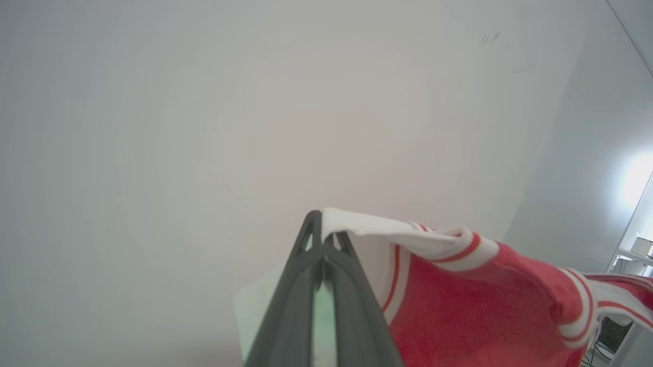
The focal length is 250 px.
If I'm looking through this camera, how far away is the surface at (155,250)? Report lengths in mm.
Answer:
~269 mm
